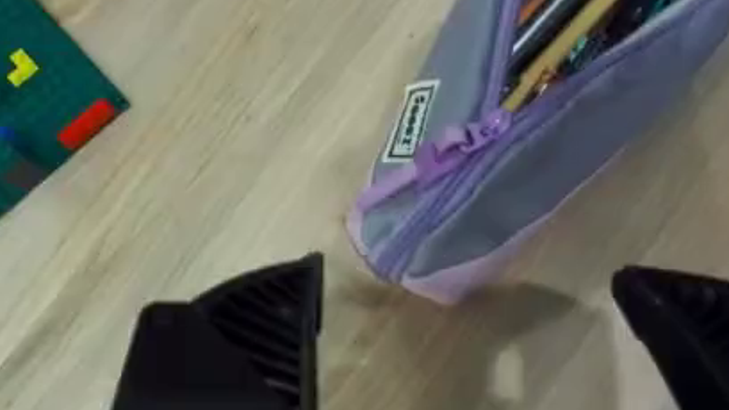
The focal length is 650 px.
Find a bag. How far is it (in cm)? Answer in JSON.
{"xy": [476, 177], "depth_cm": 25.4}
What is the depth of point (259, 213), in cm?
34.3
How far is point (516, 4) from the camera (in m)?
0.255
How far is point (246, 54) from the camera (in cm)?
35.9
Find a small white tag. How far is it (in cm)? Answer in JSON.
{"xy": [409, 129], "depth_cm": 28.9}
